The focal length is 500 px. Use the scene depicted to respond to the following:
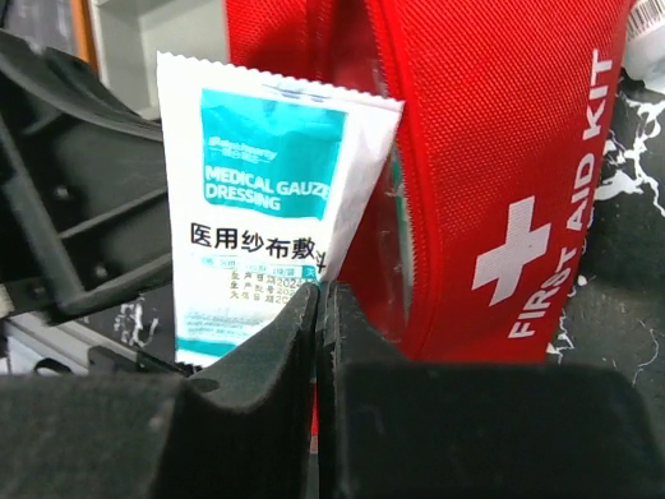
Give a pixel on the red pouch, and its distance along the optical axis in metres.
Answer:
(500, 115), 0.133 metres

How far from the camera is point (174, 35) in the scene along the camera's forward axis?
14.07 inches

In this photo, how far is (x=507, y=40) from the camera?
130 mm

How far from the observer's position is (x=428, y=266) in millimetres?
142

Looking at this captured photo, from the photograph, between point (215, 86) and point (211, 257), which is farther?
point (211, 257)

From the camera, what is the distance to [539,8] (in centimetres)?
13.3

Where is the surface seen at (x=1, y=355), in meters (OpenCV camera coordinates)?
(-0.417, 0.133, 0.645)

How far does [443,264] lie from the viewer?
0.14 meters

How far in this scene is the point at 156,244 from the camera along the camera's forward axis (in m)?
0.17

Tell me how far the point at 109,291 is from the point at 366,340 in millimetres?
104

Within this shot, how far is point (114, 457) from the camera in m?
0.03

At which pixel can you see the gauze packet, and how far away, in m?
(258, 204), 0.132 m

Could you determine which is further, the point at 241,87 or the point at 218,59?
the point at 218,59

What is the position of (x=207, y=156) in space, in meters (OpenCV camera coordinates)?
(-0.031, -0.023, 0.126)

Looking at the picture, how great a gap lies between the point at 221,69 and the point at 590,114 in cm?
11.3

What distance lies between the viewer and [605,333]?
0.22 m

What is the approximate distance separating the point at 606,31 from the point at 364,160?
0.09 meters

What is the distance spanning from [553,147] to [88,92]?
16.6cm

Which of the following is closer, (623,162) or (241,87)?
(241,87)
